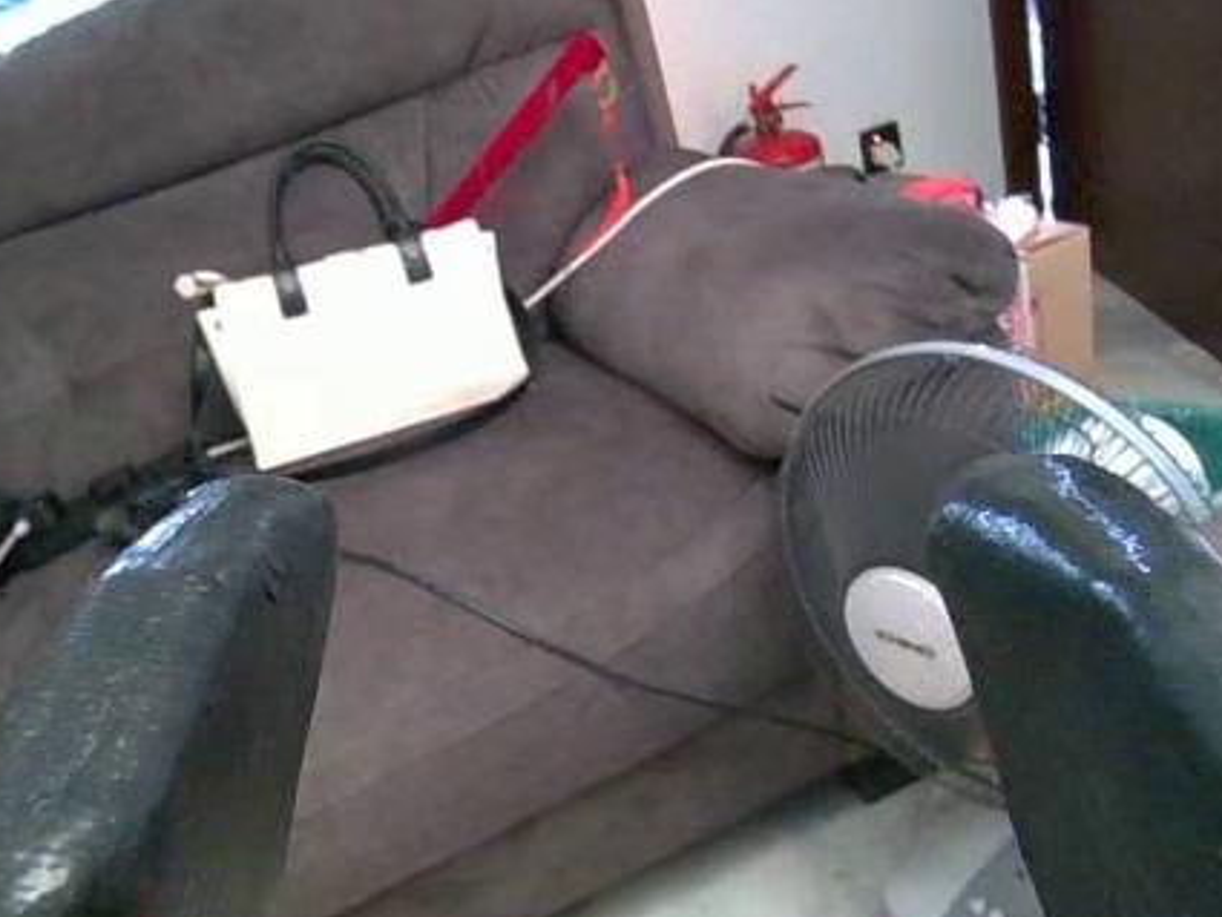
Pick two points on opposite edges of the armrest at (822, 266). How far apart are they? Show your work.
Actual span ≈ 30.3 cm
Endpoints: (633, 378), (928, 204)
Span in pixels = √((928 − 633)² + (378 − 204)²) = 342 px
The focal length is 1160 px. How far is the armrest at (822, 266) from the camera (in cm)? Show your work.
Distance from the camera = focal length × actual span ÷ span in pixels = 1160 × 30.3 ÷ 342 = 102.8 cm
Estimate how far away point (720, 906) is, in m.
1.094
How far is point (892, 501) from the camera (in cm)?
77.5
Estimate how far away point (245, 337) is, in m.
1.113
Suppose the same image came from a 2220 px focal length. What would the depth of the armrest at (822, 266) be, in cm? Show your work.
Distance from the camera = focal length × actual span ÷ span in pixels = 2220 × 30.3 ÷ 342 = 196.7 cm
